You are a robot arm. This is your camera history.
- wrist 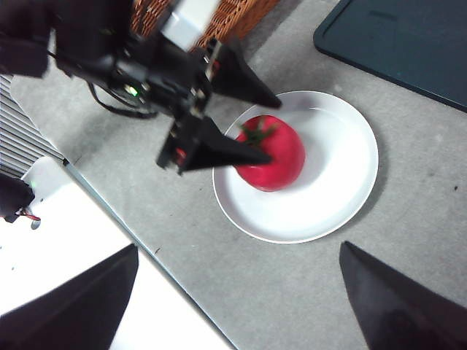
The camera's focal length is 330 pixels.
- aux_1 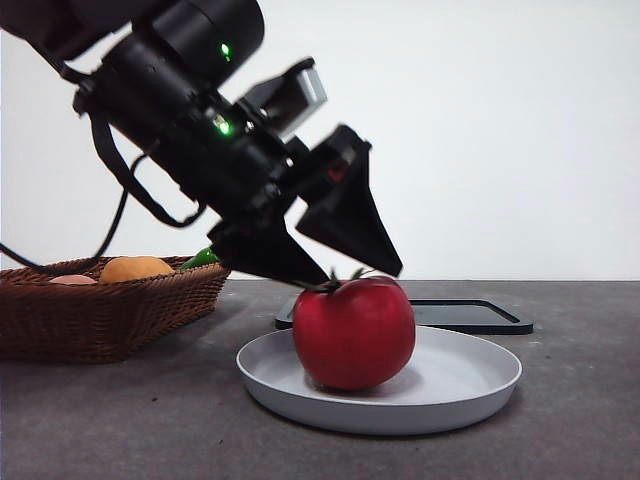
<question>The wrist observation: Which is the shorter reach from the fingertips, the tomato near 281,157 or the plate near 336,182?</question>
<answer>the tomato</answer>
